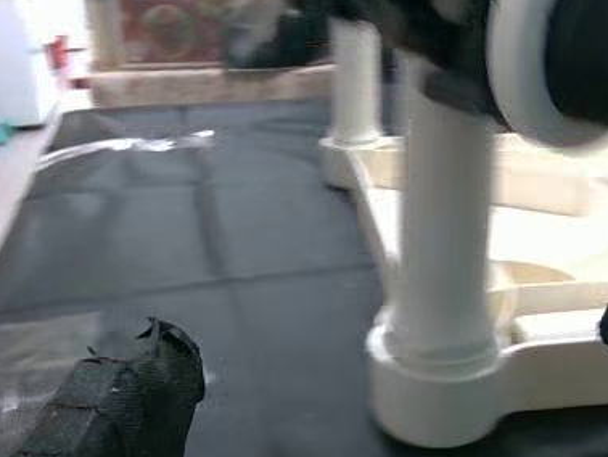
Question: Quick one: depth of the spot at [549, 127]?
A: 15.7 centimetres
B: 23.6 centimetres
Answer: A

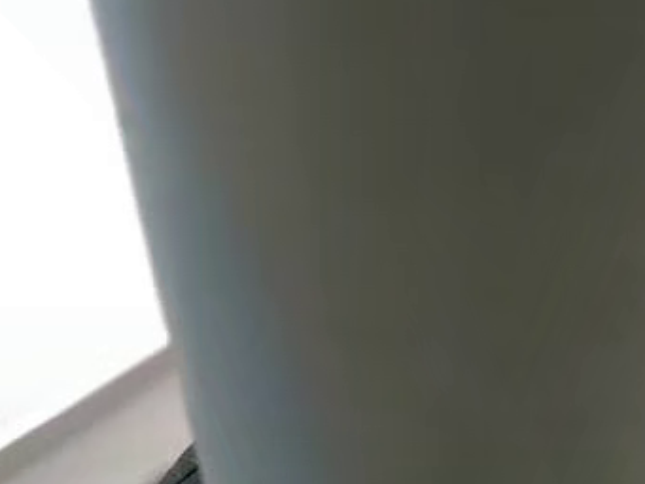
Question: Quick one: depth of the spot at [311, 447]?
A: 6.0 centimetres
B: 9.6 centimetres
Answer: A

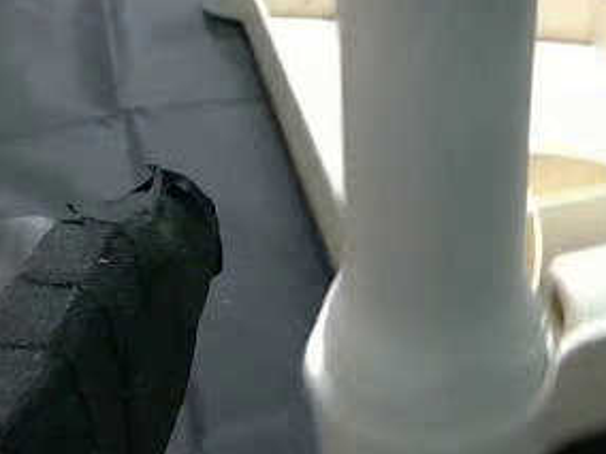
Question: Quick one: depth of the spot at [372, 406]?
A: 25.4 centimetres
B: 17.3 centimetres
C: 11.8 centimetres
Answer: B

